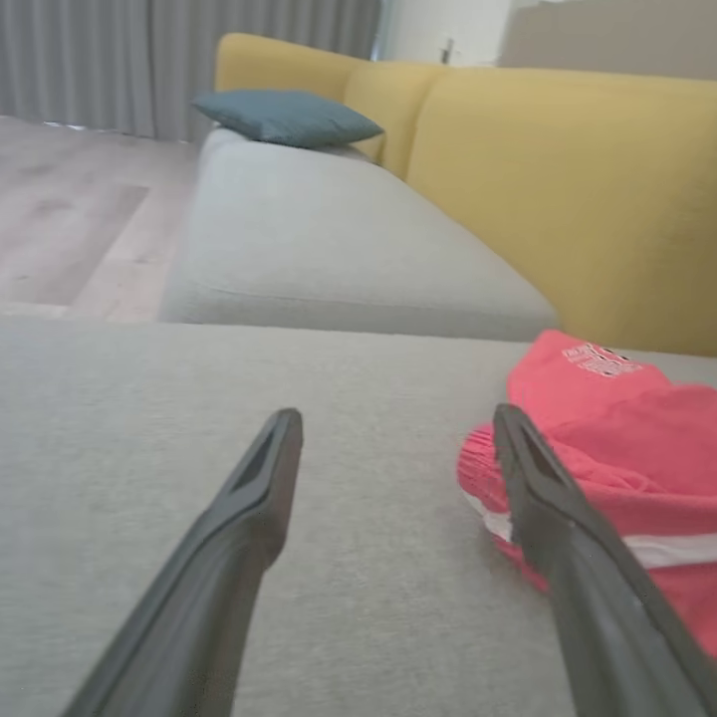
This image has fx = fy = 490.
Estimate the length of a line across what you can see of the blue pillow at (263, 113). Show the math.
Physical size ≈ 65.9 cm
Opposite edges: (194, 101), (384, 134)
Size in pixels = √((384 - 194)² + (134 - 101)²) = 193 px
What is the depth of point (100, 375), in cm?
31.9
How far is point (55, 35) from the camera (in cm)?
278.3
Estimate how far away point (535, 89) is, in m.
0.96
